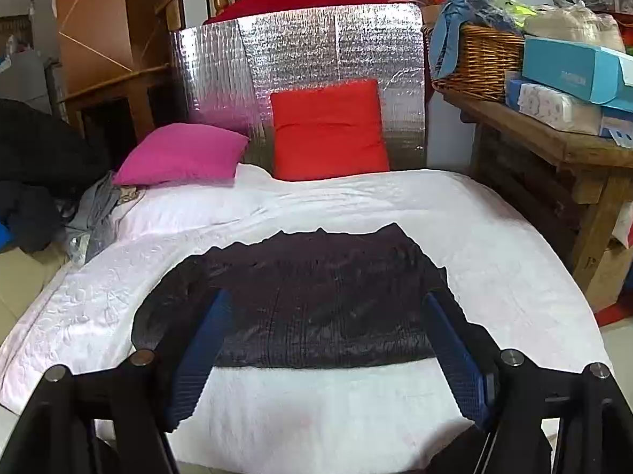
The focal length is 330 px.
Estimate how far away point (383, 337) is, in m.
0.453
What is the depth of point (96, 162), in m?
0.898
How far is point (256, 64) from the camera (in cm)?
121.5
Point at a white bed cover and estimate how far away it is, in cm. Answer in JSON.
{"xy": [377, 420], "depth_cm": 36.6}
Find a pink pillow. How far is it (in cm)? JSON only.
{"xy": [182, 152], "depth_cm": 92.5}
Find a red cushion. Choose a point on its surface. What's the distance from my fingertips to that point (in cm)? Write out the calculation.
Where the fingertips would meet: pixel (326, 293), depth ≈ 12.9 cm
Red cushion: pixel (327, 128), depth ≈ 117.6 cm
Forward = object depth - fingertip depth = 117.6 - 12.9 = 104.7 cm
Right of the fingertips ≈ 1.4 cm
Down from the fingertips ≈ -30.4 cm
Straight-line distance = √(forward² + right² + down²) = √(104.7² + 1.4² + (-30.4)²) = 109.0 cm
